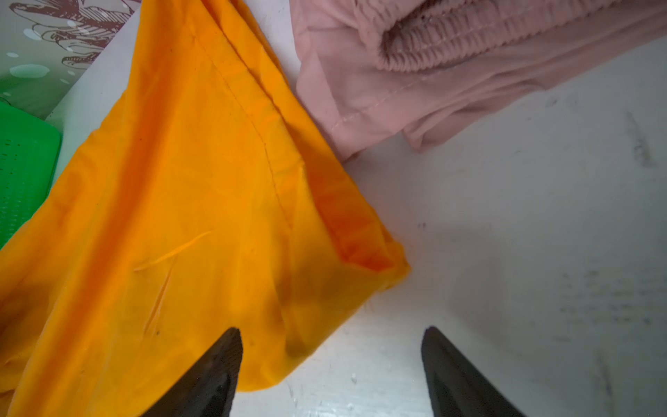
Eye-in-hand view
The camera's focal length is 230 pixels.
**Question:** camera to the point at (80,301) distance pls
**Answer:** 207 mm

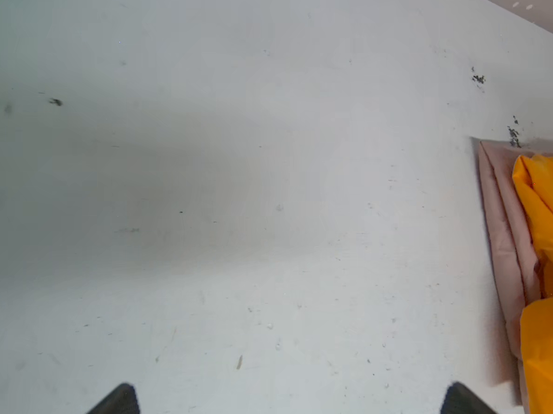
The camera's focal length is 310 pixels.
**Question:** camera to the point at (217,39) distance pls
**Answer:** 260 mm

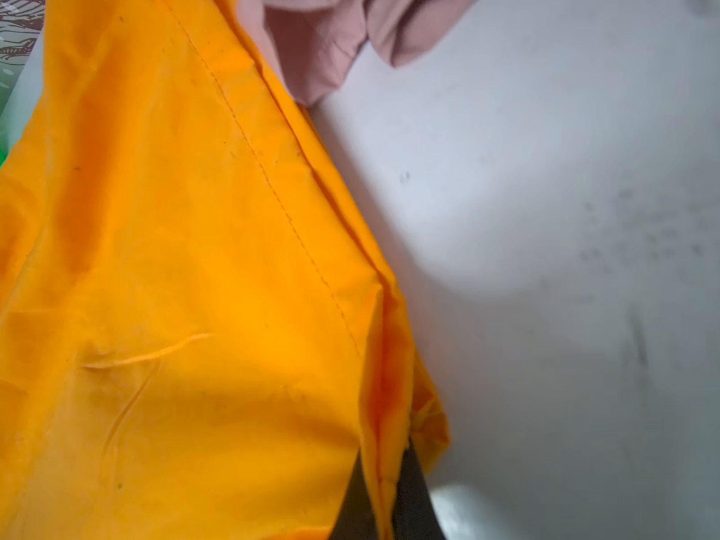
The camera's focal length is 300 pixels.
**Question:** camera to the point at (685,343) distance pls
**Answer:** 63 mm

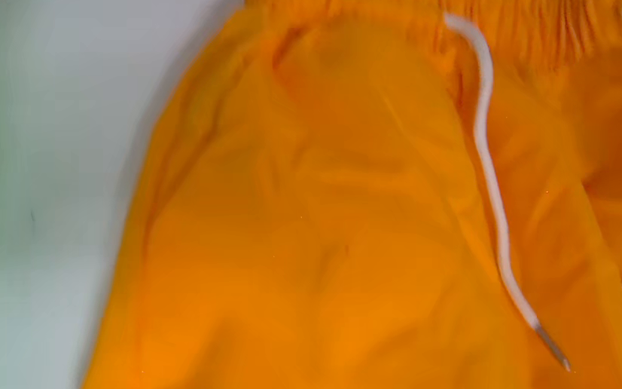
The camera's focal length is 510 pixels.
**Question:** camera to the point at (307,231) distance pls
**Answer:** 243 mm

